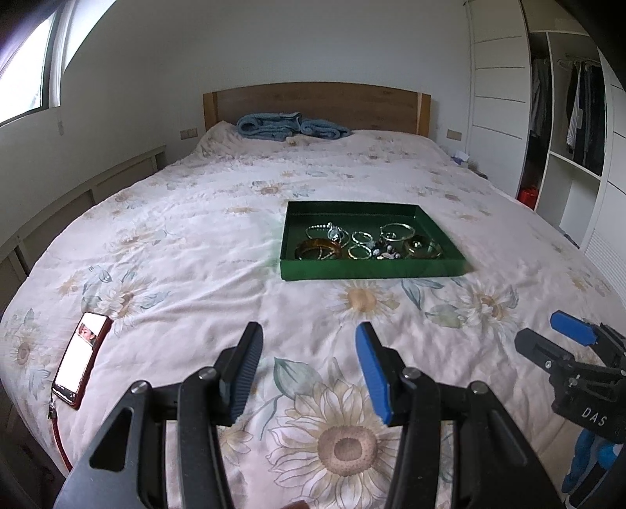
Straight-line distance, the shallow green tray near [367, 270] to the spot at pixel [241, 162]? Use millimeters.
975 mm

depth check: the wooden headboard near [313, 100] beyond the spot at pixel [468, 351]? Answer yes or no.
yes

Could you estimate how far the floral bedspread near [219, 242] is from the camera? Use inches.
16.9 in

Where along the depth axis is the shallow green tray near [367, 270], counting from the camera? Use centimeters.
34.0 cm

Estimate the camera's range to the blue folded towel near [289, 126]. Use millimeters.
1389 mm

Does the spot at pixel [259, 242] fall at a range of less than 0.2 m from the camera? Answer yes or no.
no

